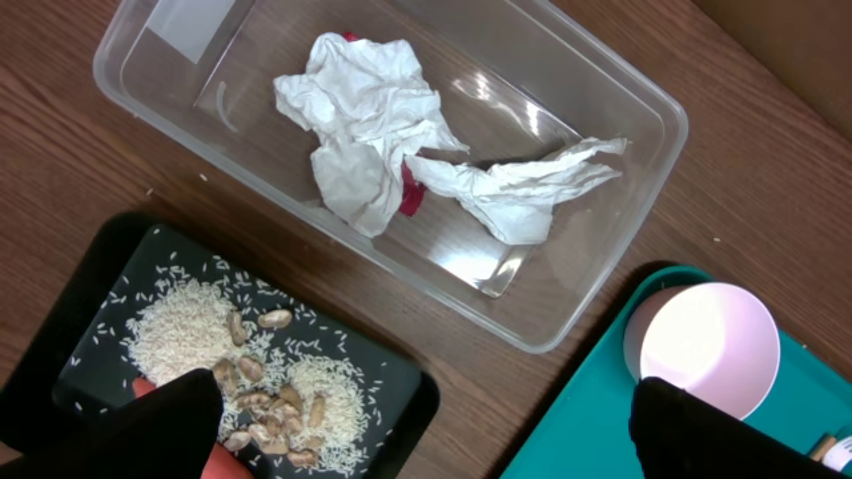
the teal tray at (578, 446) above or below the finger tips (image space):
Below.
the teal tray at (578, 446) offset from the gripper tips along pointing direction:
19.5 centimeters.
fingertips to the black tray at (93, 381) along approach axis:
17.8 centimeters.
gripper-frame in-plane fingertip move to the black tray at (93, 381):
Left by 25.8 centimeters; down by 17.0 centimeters.
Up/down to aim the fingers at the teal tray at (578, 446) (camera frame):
Down.
